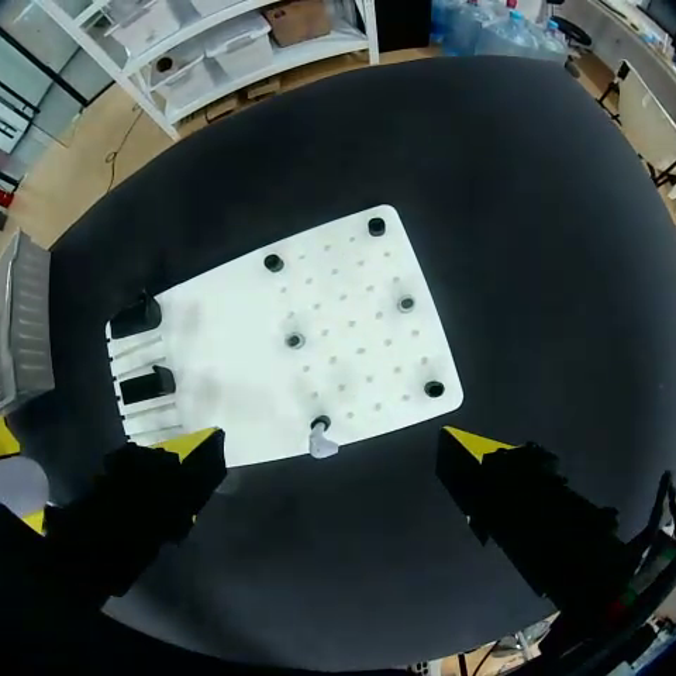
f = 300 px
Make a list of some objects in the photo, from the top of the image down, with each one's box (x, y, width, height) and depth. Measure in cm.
white perforated board: [108, 206, 355, 260]; 20.6 cm
white plastic piece: [106, 324, 78, 122]; 21.9 cm
white plastic piece: [308, 423, 31, 36]; 16.8 cm

